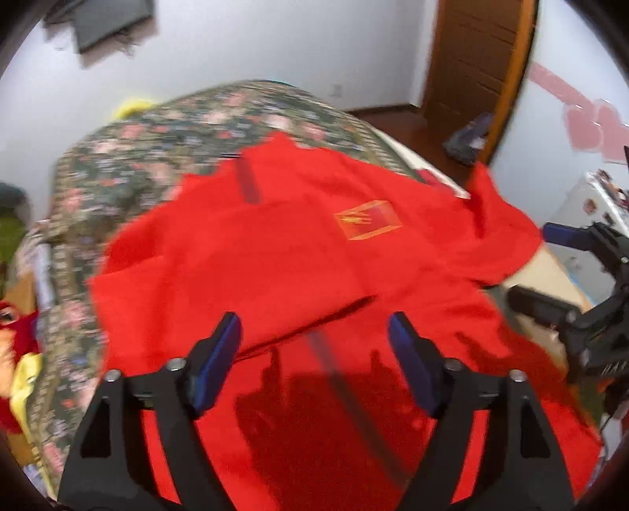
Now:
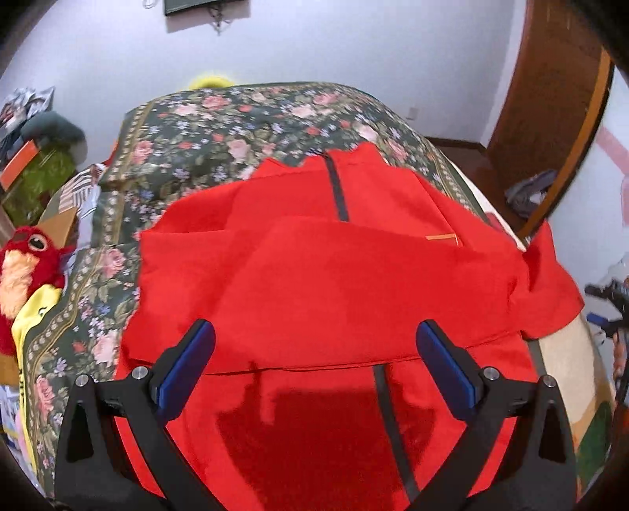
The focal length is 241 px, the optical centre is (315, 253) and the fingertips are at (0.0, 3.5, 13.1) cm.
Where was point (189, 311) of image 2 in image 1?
[144, 340]
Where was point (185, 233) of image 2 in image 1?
[126, 267]
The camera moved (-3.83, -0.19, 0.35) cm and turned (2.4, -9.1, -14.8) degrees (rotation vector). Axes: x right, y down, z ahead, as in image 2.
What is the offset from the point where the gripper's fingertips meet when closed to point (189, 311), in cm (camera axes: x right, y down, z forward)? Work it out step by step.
Same point in image 1: (144, 340)
Lens distortion: too large to triangulate
Depth by eye ≈ 22.2 cm
Right of the camera ≈ -13.1 cm
Down from the camera ≈ 6.1 cm
Offset = (right, down, depth) - fingertips = (-13.1, 6.1, 22.2) - (0.0, 3.5, 13.1) = (-13.1, 2.6, 9.1) cm
Is that point where the fingertips would close? no
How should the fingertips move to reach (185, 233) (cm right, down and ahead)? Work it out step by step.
Same point in image 1: (126, 267)
Lens distortion: too large to triangulate
Depth by eye ≈ 29.3 cm
Right of the camera ≈ -17.6 cm
Down from the camera ≈ -2.8 cm
Offset = (right, down, depth) - fingertips = (-17.6, -2.8, 29.3) - (0.0, 3.5, 13.1) = (-17.6, -6.3, 16.2) cm
Is that point where the fingertips would close? no
